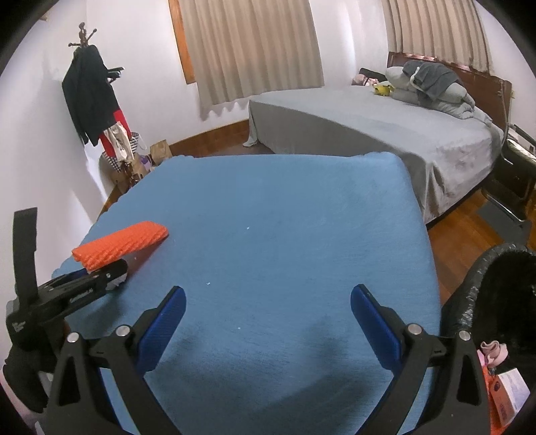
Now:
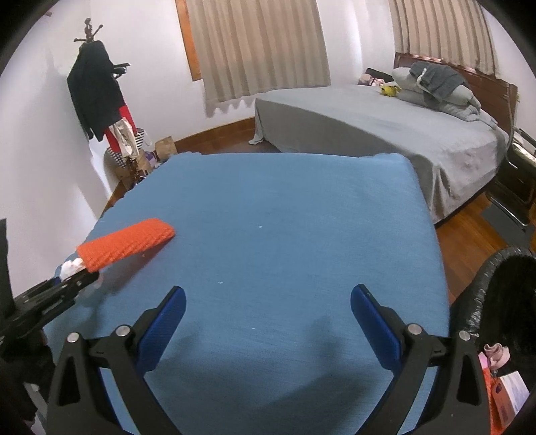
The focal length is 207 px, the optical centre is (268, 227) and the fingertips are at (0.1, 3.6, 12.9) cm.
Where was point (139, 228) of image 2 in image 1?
[133, 230]
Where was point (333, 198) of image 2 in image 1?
[324, 199]
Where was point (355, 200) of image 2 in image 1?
[348, 201]
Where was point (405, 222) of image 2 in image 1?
[395, 220]
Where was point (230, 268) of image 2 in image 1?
[225, 269]
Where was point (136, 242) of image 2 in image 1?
[130, 243]
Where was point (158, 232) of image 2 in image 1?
[152, 233]
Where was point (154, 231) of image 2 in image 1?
[148, 233]
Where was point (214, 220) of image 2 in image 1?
[207, 222]
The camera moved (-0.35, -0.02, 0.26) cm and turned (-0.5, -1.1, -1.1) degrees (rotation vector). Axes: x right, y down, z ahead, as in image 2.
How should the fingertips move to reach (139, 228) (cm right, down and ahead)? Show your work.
In image 1: (133, 230)
Lens distortion: too large to triangulate
Depth ≈ 22.7 cm
Right of the camera ≈ -16.6 cm
Down from the camera ≈ 0.0 cm
From the fingertips = (right, down, depth) − fingertips = (-16.6, 0.0, 22.7) − (0.1, 3.6, 12.9) = (-16.7, -3.6, 9.8) cm
Between the fingers? no
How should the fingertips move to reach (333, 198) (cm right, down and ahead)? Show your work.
In image 1: (324, 199)
Lens distortion: small
Corrected for the turn = (324, 199) rotated by (0.5, 1.1, 1.1) degrees = (329, 198)
Disparity in x = 329 − 333 = -4 px, too small to triangulate
Depth ≈ 25.9 cm
Right of the camera ≈ 8.5 cm
Down from the camera ≈ -3.8 cm
From the fingertips = (right, down, depth) − fingertips = (8.5, -3.8, 25.9) − (0.1, 3.6, 12.9) = (8.4, -7.4, 13.0) cm
Between the fingers? no
